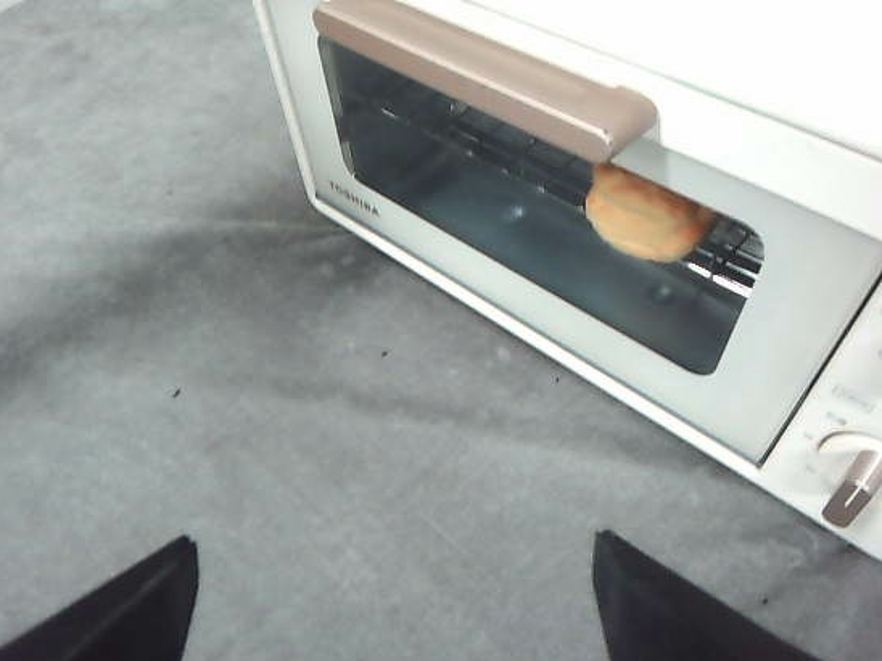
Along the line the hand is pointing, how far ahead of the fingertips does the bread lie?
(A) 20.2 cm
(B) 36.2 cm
(A) 20.2 cm
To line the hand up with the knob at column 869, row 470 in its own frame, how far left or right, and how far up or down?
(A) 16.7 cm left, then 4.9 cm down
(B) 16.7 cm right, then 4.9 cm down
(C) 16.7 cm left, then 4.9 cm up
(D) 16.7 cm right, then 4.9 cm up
(B) 16.7 cm right, then 4.9 cm down
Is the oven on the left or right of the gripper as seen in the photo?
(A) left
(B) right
(B) right
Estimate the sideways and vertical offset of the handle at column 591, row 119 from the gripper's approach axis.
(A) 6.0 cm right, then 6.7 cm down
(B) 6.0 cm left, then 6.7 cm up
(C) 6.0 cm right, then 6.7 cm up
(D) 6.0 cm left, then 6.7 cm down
(C) 6.0 cm right, then 6.7 cm up
